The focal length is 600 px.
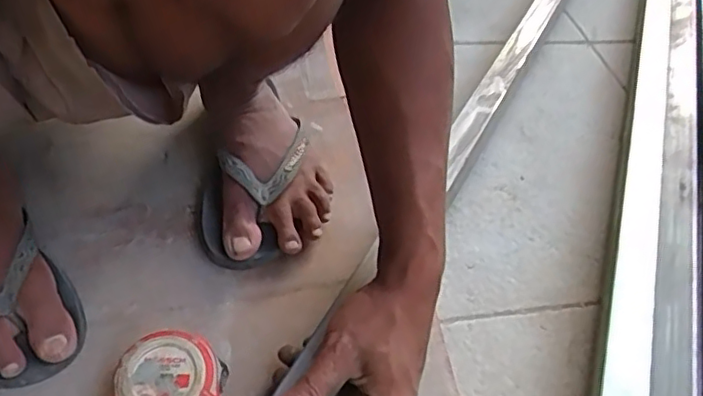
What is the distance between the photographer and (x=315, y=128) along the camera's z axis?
63.9 centimetres

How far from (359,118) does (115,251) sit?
0.259 meters

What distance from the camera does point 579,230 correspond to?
610mm

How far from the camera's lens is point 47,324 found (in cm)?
44.9

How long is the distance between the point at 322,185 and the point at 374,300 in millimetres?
173

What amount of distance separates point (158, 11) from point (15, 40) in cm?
20.3

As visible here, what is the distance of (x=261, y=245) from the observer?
51.7 centimetres

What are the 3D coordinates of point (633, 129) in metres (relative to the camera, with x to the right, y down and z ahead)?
(0.317, -0.077, 0.683)

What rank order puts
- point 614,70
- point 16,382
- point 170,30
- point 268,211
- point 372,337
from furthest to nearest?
point 614,70 → point 268,211 → point 16,382 → point 372,337 → point 170,30

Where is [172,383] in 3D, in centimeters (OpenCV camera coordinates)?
(-12.6, 13.0, 41.3)

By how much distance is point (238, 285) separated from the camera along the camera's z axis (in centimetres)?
51.3

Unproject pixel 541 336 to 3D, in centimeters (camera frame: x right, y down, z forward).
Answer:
(16.4, 12.0, 52.0)

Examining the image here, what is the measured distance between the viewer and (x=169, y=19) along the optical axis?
10.76 inches

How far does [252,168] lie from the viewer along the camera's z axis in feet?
1.730

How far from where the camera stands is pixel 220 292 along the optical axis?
50.7 cm

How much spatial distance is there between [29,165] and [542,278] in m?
0.503

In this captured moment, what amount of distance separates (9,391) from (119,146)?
266 millimetres

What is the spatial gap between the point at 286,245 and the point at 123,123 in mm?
251

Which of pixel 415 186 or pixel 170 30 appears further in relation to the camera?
pixel 415 186

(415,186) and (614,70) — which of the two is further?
(614,70)

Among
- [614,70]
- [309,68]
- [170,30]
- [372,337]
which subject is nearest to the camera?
[170,30]

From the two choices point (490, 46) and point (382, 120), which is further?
point (490, 46)

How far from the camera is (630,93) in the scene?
2.419 ft
